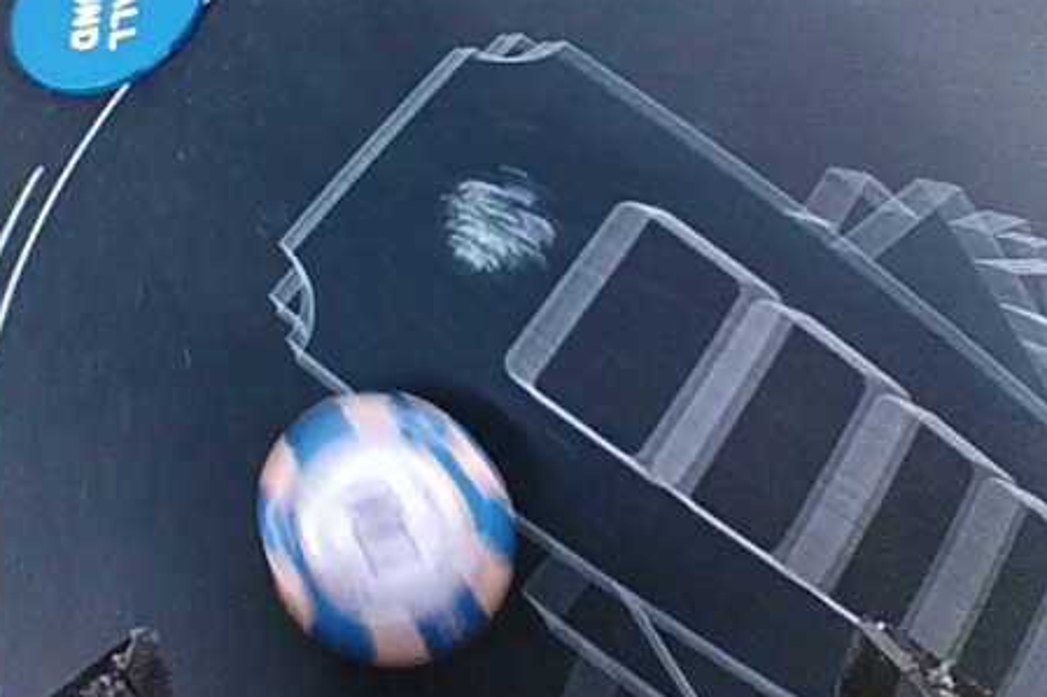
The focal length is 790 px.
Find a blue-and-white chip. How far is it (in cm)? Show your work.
Position in the image: (383, 509)
Edge pixels: (262, 530), (514, 530)
Size in pixels = 514 - 262 = 252 px
Physical size ~ 4.2 cm
Distance = focal length * physical size / size in pixels = 790 * 4.2 / 252 = 13.2 cm
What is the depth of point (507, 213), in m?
0.16
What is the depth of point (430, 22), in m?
0.17
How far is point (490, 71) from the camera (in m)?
0.17
